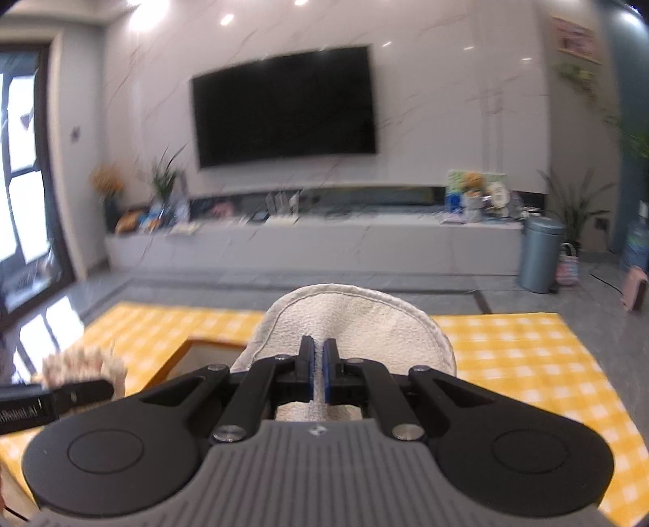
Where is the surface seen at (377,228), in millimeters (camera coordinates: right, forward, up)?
(317, 1640, 249)

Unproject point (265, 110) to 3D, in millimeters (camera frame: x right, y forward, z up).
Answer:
(-327, 1610, 976)

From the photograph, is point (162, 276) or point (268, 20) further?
point (162, 276)

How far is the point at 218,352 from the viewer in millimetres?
388

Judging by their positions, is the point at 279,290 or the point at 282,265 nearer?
the point at 279,290

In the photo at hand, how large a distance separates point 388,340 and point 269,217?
184.2 centimetres

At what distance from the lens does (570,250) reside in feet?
4.444

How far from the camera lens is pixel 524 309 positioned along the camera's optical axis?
4.079 ft

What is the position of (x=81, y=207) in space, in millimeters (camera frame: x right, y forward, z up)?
(-2011, 1932, 553)

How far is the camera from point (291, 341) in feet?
0.443

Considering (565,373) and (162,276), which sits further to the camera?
(162,276)

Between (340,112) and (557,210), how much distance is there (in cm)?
156.5

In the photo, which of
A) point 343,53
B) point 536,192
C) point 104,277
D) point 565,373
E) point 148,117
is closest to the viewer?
point 565,373

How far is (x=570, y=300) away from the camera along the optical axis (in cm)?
123.4

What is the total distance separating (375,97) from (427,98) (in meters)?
0.329

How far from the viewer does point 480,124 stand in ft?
4.863

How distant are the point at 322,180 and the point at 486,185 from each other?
1025mm

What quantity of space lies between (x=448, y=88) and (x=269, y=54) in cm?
112.0

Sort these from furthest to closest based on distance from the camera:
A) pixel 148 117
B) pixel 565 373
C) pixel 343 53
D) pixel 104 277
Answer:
pixel 104 277, pixel 148 117, pixel 343 53, pixel 565 373

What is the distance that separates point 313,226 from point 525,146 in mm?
1450

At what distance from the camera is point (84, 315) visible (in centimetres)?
148.8

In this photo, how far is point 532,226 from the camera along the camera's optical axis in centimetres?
131.1

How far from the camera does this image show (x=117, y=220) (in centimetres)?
209.5
